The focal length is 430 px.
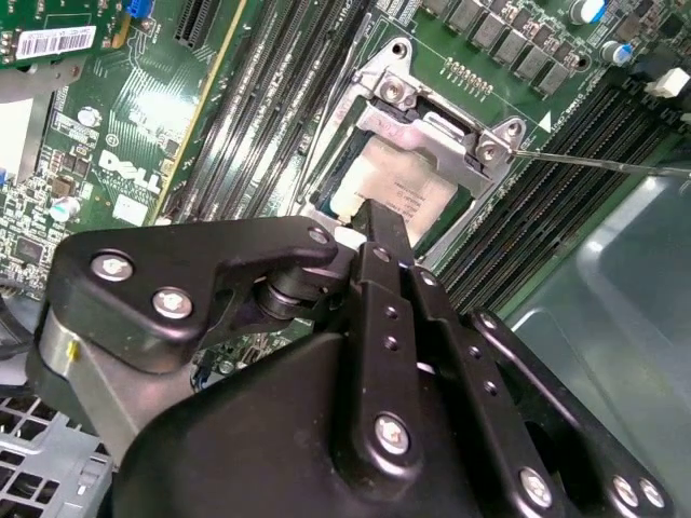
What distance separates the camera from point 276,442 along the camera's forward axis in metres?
0.06

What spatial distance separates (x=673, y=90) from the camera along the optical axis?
14.7cm

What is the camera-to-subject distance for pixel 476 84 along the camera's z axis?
163mm

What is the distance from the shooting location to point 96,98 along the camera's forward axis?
166 mm

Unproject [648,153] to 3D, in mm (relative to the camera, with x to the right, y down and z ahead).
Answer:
(125, -42, 174)

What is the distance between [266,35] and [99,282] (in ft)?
0.40

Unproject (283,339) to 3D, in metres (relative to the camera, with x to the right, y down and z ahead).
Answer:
(-0.033, 0.045, 0.229)

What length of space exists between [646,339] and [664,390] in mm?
20

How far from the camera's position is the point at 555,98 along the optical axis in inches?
6.55

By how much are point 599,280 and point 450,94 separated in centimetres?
10.3

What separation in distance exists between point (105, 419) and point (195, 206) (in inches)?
5.14

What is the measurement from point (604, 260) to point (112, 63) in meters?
0.22

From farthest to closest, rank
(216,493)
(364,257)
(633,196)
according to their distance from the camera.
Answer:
(633,196), (364,257), (216,493)

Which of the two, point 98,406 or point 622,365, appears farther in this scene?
point 622,365

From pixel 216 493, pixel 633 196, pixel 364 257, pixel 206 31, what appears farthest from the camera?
pixel 633 196

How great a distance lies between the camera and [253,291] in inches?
4.35

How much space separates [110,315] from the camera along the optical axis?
65 mm

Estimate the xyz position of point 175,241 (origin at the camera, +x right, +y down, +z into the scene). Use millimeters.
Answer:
(-34, -3, 85)

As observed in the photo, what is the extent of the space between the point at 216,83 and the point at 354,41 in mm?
50

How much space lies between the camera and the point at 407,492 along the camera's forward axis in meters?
0.06

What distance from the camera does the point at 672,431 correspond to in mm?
133

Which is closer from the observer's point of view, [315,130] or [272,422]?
[272,422]
